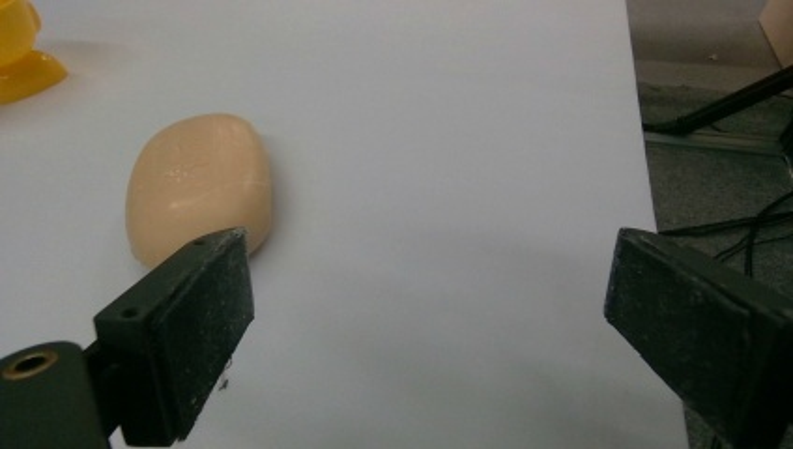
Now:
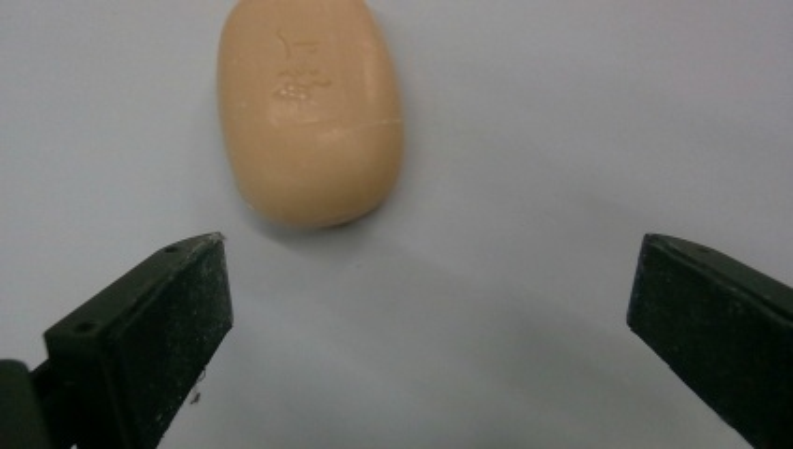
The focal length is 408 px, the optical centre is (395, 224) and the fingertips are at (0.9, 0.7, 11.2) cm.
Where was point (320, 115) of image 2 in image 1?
[196, 183]
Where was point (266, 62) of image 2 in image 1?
[163, 160]
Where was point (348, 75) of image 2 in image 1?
[222, 157]
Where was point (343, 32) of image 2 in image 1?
[224, 131]
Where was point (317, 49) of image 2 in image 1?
[202, 147]
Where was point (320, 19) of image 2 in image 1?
[209, 126]
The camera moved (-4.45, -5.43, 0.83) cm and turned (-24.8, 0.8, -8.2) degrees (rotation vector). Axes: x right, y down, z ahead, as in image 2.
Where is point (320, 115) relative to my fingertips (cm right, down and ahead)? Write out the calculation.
Same point in image 1: (196, 183)
Lens distortion: small
Corrected for the turn = (196, 183) rotated by (24.8, -0.8, 8.2) degrees = (177, -54)
Parallax in y = -54 - 115 = -169 px
Pixels from centre = -54 - 224 = -278 px
Depth = (focal length × move down - pixels from centre × move ahead) / parallax = (408 × (-5.43) - (-278) × 0.83) / (-169) = (-2215.44 - (-230.74)) / (-169) = -1984.7 / (-169) = 11.7 cm
Right of the camera = (x - centre x) × depth / focal length = (320 - 395) × 11.7 / 408 = -2.2 cm
Down from the camera = (y - centre y) × depth / focal length = (115 - 224) × 11.7 / 408 = -3.1 cm
From the fingertips = (right, down, depth) - fingertips = (-2.2, -3.1, 11.7) - (0.9, 0.7, 11.2) = (-3.1, -3.8, 0.5) cm
Is that point where the fingertips would close? no
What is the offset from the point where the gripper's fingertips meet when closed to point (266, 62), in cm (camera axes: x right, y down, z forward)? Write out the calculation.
Same point in image 1: (163, 160)
Lens distortion: small
Corrected for the turn = (163, 160) rotated by (24.8, -0.8, 8.2) degrees = (134, -94)
Parallax in y = -94 - 62 = -156 px
Pixels from centre = -94 - 224 = -318 px
Depth = (focal length × move down - pixels from centre × move ahead) / parallax = (408 × (-5.43) - (-318) × 0.83) / (-156) = (-2215.44 - (-263.94)) / (-156) = -1951.5 / (-156) = 12.5 cm
Right of the camera = (x - centre x) × depth / focal length = (266 - 395) × 12.5 / 408 = -4.0 cm
Down from the camera = (y - centre y) × depth / focal length = (62 - 224) × 12.5 / 408 = -5.0 cm
From the fingertips = (right, down, depth) - fingertips = (-4.0, -5.0, 12.5) - (0.9, 0.7, 11.2) = (-4.9, -5.7, 1.3) cm
Is that point where the fingertips would close? no
